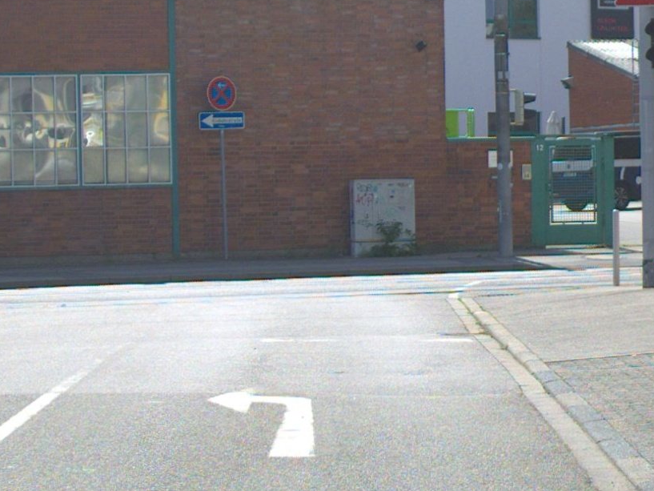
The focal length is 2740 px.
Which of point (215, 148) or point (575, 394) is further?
point (215, 148)

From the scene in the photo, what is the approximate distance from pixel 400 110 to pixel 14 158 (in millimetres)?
7020

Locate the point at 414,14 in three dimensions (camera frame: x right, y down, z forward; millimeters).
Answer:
(1587, -4155, 49743)

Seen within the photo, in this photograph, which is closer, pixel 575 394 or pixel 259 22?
pixel 575 394

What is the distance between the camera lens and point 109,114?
1915 inches

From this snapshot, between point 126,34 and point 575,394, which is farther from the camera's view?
point 126,34

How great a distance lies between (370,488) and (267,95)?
36484 mm

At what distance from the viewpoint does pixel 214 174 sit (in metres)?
49.1

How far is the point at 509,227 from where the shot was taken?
50.2 meters

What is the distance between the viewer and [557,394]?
1821 cm

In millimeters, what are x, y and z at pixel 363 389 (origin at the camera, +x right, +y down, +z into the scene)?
(255, 977, 18777)

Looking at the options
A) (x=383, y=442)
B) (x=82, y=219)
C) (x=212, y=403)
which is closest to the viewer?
(x=383, y=442)

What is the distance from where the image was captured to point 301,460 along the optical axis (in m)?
14.2

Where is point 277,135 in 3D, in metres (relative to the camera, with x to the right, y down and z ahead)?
(-0.89, -1.96, 49.27)

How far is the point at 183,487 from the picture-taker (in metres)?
13.0

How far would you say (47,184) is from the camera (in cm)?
4848

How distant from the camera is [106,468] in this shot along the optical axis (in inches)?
541

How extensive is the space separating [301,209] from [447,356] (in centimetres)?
2747

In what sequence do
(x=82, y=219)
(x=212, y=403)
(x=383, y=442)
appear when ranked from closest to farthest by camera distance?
(x=383, y=442), (x=212, y=403), (x=82, y=219)

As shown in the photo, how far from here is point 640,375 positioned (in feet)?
62.6

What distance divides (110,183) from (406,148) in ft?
17.8

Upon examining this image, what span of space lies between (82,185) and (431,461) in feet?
114

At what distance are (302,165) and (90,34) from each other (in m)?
4.44
